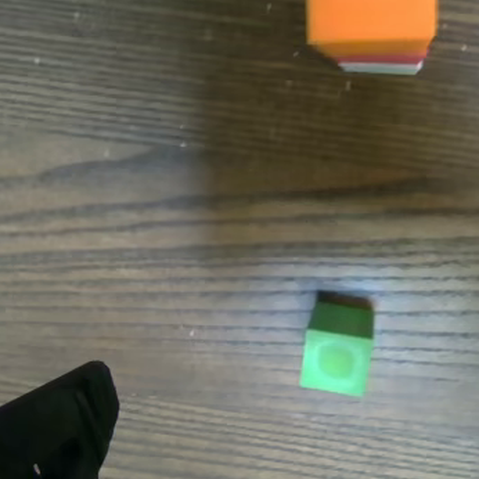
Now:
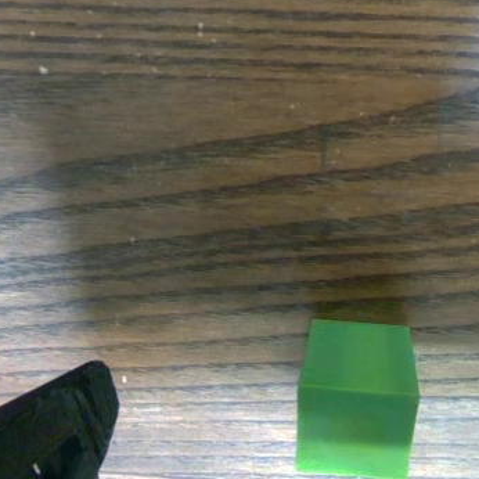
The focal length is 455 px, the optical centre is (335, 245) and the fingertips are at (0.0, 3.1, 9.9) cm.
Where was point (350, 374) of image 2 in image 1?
[337, 328]
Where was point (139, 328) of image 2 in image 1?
[208, 300]
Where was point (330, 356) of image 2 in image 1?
[325, 319]
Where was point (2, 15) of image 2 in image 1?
[167, 117]
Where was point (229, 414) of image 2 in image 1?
[256, 363]
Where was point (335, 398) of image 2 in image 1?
[328, 339]
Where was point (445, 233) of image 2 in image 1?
[397, 254]
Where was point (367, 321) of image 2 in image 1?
[349, 305]
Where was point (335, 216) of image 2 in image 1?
[335, 240]
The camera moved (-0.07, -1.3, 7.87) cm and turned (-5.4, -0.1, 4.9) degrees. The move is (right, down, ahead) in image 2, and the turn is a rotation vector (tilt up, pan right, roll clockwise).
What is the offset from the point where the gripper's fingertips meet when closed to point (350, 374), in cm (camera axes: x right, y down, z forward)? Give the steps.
In image 1: (337, 328)
Lens distortion: small
With the camera's turn undone = (337, 328) rotated by (5.4, 0.1, -4.9) degrees = (343, 284)
Disparity in y = 284 − 374 = -90 px
Pixels from centre = 284 − 245 = 39 px
Depth = (focal length × move down − pixels from centre × move ahead) ÷ disparity = (455 × (-1.3) − 39 × 7.87) ÷ (-90) = (-591.5 − 306.93) ÷ (-90) = -898.43 ÷ (-90) = 10.0 cm
Right of the camera = (x − centre x) × depth ÷ focal length = (350 − 335) × 10.0 ÷ 455 = 0.3 cm
Down from the camera = (y − centre y) × depth ÷ focal length = (374 − 245) × 10.0 ÷ 455 = 2.8 cm
From the fingertips = (right, down, depth) − fingertips = (0.3, 2.8, 10.0) − (0.0, 3.1, 9.9) = (0.3, -0.3, 0.1) cm
Would the fingertips close on that exact spot? yes
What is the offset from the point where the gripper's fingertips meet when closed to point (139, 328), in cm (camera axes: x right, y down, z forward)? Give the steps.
In image 1: (208, 300)
Lens distortion: small
With the camera's turn undone = (208, 300) rotated by (5.4, 0.1, -4.9) degrees = (213, 267)
Disparity in x = 213 − 139 = 74 px
Pixels from centre = 213 − 335 = -122 px
Depth = (focal length × move right − pixels from centre × move ahead) ÷ disparity = (455 × (-0.07) − (-122) × 7.87) ÷ 74 = (-31.85 − (-960.14)) ÷ 74 = 928.29 ÷ 74 = 12.5 cm
Right of the camera = (x − centre x) × depth ÷ focal length = (139 − 335) × 12.5 ÷ 455 = -5.4 cm
Down from the camera = (y − centre y) × depth ÷ focal length = (328 − 245) × 12.5 ÷ 455 = 2.3 cm
From the fingertips = (right, down, depth) − fingertips = (-5.4, 2.3, 12.5) − (0.0, 3.1, 9.9) = (-5.4, -0.8, 2.6) cm
Would the fingertips close on that exact spot? no
